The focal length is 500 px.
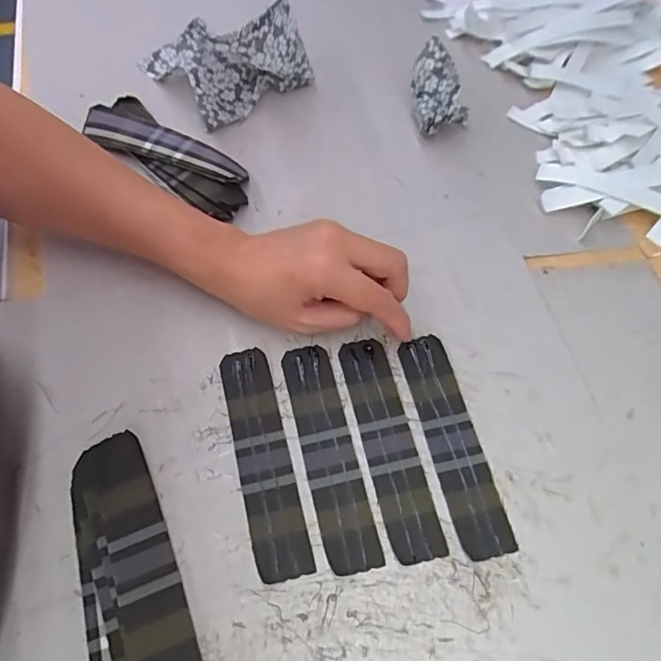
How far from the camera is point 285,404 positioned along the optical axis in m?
0.32

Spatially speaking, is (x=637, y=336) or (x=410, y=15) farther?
(x=410, y=15)

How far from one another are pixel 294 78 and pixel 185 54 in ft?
0.36

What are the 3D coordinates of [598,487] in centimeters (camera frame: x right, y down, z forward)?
(16.2, 9.5, 30.2)

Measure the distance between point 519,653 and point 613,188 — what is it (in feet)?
1.08

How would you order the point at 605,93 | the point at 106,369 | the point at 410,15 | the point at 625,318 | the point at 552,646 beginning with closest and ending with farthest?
1. the point at 552,646
2. the point at 106,369
3. the point at 625,318
4. the point at 605,93
5. the point at 410,15

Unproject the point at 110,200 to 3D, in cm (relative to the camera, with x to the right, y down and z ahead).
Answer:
(-14.0, -8.3, 32.3)

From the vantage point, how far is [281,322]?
12.77 inches

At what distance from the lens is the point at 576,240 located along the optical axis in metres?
0.39

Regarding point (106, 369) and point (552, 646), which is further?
point (106, 369)

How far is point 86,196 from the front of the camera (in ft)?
1.06

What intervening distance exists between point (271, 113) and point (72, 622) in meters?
0.41

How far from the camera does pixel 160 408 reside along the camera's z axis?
0.31 meters

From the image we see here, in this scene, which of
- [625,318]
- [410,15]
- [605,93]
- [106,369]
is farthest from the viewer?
[410,15]

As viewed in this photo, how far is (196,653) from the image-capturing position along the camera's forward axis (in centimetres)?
24.9

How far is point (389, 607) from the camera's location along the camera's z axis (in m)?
0.27

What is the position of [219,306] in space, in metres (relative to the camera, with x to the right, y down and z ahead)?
(-0.076, -0.016, 0.348)

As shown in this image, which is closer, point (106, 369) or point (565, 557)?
point (565, 557)

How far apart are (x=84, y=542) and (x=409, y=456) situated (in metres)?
0.19

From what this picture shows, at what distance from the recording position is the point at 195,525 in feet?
0.92

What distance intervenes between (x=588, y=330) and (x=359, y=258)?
0.17m

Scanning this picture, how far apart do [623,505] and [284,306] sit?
0.781 feet

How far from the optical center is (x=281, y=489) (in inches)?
11.61
